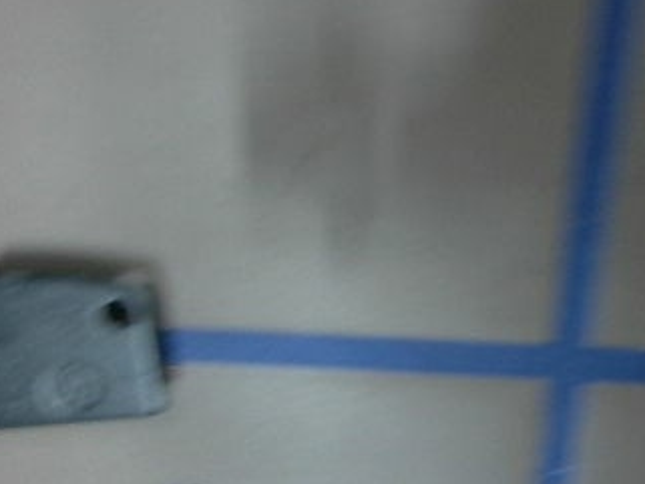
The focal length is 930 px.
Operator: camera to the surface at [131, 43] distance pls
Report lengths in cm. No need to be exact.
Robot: 24cm
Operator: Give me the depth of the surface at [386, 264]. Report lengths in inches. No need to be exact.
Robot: 10in
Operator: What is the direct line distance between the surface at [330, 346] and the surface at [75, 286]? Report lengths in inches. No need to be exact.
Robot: 3in
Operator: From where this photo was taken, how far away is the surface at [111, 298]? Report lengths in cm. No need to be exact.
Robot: 26cm
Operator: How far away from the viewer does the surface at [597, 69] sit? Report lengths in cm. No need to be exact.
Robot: 23cm
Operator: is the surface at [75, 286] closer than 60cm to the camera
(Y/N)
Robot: Y
